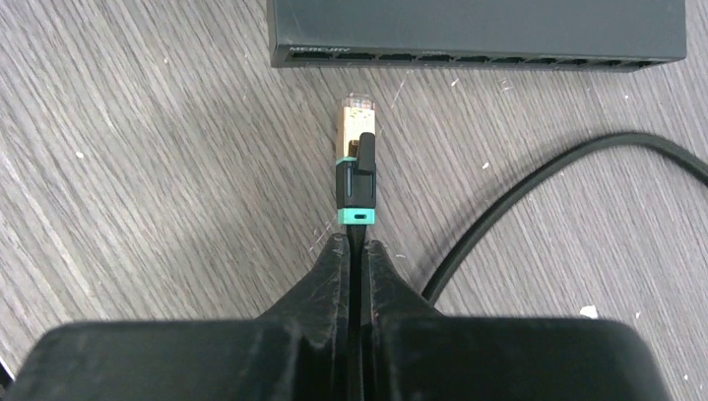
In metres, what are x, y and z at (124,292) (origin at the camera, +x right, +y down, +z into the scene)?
(-0.072, 0.029, 0.136)

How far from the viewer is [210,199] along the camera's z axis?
141 millimetres

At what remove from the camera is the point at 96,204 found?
0.133m

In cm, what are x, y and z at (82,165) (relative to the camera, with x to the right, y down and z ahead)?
(-8.3, -1.1, 13.2)

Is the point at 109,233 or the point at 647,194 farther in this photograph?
the point at 647,194

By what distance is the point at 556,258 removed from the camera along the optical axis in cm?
17.7

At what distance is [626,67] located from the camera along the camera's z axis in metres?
0.173

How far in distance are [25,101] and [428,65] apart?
0.130 metres

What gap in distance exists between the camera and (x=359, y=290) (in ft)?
0.320

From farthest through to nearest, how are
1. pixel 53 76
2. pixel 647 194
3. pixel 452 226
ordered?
pixel 647 194 → pixel 452 226 → pixel 53 76

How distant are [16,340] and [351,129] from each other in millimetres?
118

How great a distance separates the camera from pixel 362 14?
128mm

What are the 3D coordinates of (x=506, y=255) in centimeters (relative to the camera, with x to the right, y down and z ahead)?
(6.2, 2.2, 17.1)

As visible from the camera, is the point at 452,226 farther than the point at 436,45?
Yes

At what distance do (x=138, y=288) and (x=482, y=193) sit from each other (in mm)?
127

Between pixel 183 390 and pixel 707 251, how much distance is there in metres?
0.248

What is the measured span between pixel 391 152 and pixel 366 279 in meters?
0.065

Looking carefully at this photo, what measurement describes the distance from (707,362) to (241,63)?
0.250 metres

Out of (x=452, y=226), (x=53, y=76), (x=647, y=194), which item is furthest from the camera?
(x=647, y=194)

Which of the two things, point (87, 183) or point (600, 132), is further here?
point (600, 132)

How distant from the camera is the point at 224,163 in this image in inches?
5.60

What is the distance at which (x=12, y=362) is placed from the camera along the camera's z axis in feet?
0.421

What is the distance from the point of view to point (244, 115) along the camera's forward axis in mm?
144
